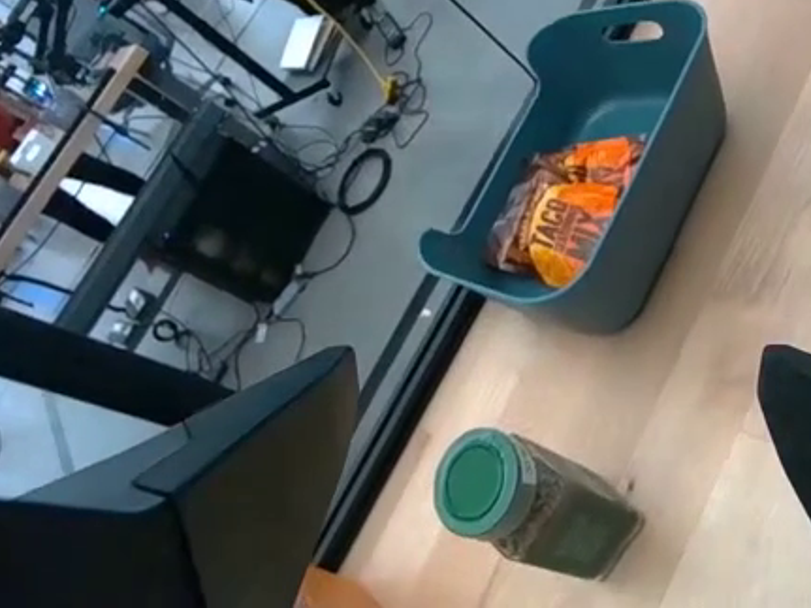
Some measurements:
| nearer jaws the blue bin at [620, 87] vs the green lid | The green lid |
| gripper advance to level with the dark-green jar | 10.2 cm |
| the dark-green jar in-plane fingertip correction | 0.1 cm left, then 11.1 cm down |
